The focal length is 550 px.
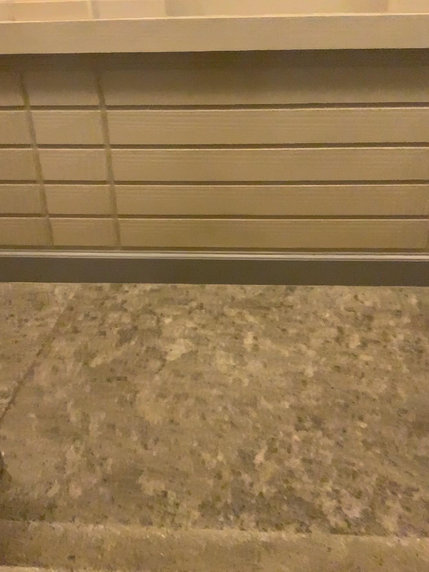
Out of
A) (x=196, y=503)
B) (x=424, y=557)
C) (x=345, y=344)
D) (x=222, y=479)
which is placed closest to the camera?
(x=424, y=557)

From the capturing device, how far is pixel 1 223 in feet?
15.8

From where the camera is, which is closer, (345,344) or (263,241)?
(345,344)

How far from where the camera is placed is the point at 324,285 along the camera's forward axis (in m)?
4.88

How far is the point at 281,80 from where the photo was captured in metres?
4.16

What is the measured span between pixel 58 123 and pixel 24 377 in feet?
6.69

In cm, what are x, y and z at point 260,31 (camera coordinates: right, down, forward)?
(33, -184, 393)

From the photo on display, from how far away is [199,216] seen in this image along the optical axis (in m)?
4.72

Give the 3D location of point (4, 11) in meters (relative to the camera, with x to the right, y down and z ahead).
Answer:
(-1.56, -2.04, 4.02)

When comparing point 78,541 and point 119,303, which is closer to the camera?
point 78,541

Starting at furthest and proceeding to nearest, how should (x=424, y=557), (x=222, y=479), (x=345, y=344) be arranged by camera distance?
(x=345, y=344)
(x=222, y=479)
(x=424, y=557)

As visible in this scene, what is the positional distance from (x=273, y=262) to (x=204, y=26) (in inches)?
79.1

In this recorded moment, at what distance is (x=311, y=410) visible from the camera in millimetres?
3456

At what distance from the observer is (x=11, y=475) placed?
3.00 meters

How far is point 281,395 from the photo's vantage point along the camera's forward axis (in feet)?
11.8

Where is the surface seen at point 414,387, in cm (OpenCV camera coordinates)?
(133, 68, 366)

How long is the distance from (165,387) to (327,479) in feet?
4.02

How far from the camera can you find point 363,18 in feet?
13.0

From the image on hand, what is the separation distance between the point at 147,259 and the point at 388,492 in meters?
2.87

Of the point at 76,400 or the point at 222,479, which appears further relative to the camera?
the point at 76,400

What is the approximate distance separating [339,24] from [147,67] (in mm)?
1448

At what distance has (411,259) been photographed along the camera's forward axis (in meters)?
4.78

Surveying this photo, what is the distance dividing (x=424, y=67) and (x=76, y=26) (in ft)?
8.50
